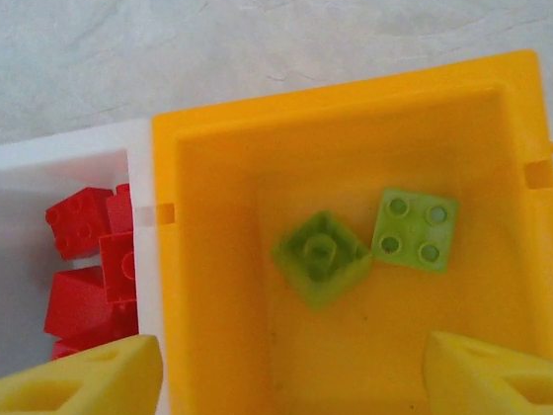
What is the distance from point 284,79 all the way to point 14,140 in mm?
185

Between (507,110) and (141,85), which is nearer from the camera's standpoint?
(507,110)

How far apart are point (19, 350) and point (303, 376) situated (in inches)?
5.68

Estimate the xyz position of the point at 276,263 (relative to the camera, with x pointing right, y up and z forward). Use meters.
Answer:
(0.000, -0.028, 0.196)

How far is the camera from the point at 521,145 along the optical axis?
103mm

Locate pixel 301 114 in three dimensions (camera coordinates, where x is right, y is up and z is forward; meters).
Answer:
(0.008, 0.029, 0.120)

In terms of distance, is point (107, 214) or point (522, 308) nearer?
point (522, 308)

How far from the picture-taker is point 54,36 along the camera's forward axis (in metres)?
0.25

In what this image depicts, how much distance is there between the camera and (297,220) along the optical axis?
19.6cm

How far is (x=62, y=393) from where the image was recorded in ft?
0.23

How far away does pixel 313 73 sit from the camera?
19.9 centimetres

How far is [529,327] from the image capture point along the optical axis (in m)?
0.10

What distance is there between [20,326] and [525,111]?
237mm

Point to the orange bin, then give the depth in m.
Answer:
(205, 295), 0.139 m

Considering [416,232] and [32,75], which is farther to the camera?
[32,75]

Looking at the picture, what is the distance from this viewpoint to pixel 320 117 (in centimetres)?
11.9

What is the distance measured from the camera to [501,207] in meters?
0.12

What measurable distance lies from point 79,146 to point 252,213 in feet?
0.27
